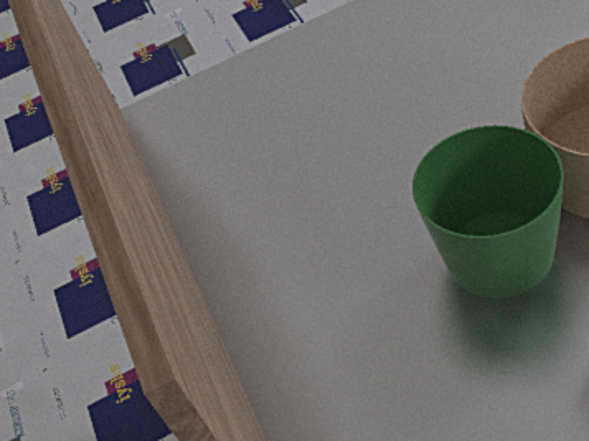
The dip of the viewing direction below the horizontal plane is 46°.
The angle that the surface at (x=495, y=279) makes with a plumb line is 9°.
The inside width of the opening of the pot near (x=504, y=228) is 165 mm.
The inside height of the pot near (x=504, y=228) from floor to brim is 135 mm.
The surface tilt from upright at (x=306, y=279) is 90°.
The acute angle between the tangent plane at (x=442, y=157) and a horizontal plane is 84°.
